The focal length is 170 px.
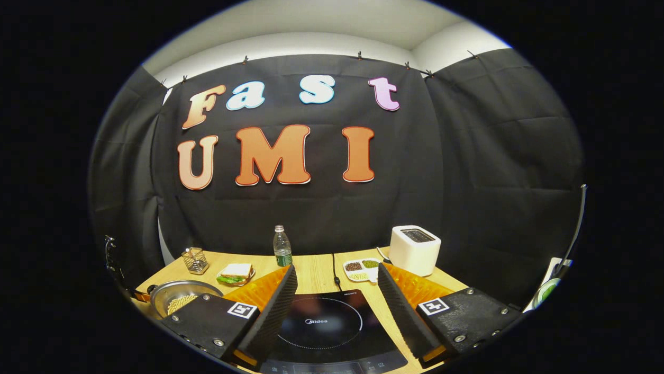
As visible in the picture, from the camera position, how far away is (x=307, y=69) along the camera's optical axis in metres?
0.74

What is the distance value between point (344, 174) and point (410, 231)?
1.366 feet

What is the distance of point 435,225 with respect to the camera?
89.4 centimetres

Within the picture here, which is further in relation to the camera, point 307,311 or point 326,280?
point 326,280

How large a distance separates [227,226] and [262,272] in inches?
13.40

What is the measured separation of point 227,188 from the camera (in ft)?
2.35

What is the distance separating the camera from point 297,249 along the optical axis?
30.88 inches

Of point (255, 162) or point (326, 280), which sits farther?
point (255, 162)

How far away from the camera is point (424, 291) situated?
0.256 feet

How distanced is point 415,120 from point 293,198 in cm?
85.5

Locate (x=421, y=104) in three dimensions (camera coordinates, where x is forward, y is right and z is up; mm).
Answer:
(869, 578, 619)

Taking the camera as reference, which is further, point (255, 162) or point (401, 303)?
point (255, 162)

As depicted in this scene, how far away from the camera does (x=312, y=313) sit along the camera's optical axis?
29.4 centimetres

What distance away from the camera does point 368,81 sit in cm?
78.9

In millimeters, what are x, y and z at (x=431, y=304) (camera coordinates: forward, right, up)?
(56, 52, -70)

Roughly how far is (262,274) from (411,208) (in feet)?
2.72

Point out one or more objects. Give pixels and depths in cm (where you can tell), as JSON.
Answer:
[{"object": "bottle", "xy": [282, 246], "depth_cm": 52.8}, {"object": "toaster", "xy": [415, 249], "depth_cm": 43.7}, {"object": "sandwich", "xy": [236, 273], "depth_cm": 46.7}, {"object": "induction cooktop", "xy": [325, 329]}, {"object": "table", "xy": [317, 270], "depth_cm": 58.9}, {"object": "pot", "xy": [182, 297]}]

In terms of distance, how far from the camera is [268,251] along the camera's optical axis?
763 millimetres
